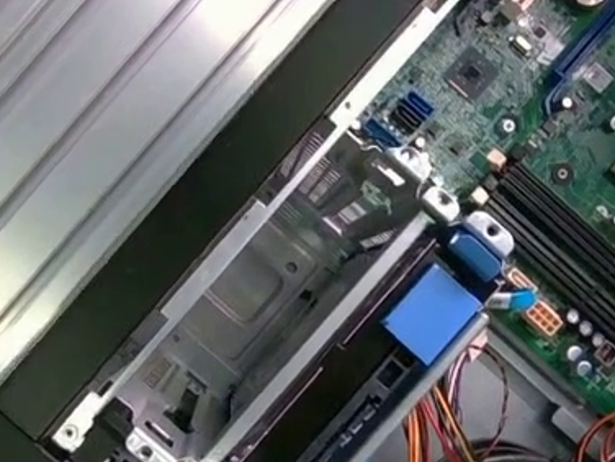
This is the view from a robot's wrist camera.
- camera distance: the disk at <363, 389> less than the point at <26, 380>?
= no
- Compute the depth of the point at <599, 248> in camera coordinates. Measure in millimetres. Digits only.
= 358
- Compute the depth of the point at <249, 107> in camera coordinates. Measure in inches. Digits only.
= 7.5
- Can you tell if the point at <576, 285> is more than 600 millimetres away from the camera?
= no
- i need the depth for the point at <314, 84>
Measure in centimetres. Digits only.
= 19.4
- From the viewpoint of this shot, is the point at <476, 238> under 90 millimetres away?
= no
